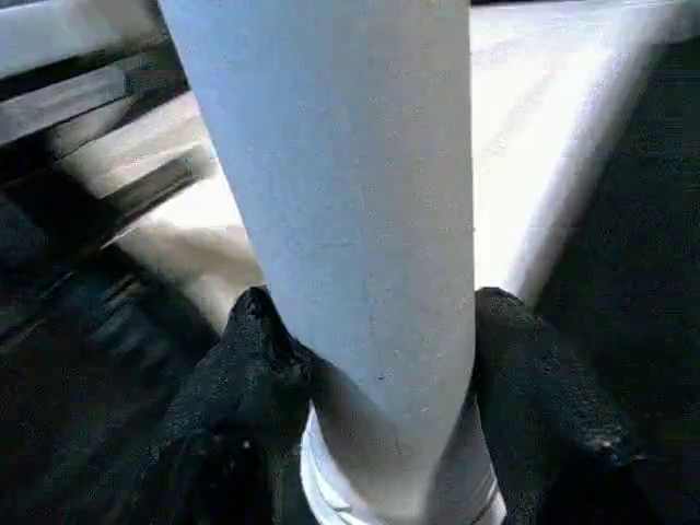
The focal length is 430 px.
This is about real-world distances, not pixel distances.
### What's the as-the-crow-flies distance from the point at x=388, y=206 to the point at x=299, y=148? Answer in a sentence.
distance from the point at x=388, y=206 to the point at x=299, y=148 is roughly 1.6 centimetres

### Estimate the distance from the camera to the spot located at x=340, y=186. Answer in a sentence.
The camera sees the spot located at x=340, y=186 at a depth of 6.3 centimetres.

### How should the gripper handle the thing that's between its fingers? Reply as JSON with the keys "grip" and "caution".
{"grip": "Close both fingers evenly on opposite sides of the smooth, rounded surface", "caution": "Use moderate pressure and move slowly so it doesn't slip or tip"}

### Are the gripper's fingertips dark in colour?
Yes, the fingertips are black.

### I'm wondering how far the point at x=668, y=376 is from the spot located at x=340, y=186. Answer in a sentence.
Between the spot located at x=340, y=186 and the point at x=668, y=376, the distance is 14.6 centimetres.

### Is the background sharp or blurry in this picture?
The background is blurry, with streaks that look like motion blur.

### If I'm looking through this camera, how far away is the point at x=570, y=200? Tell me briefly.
The point at x=570, y=200 is at a depth of 22.7 centimetres.

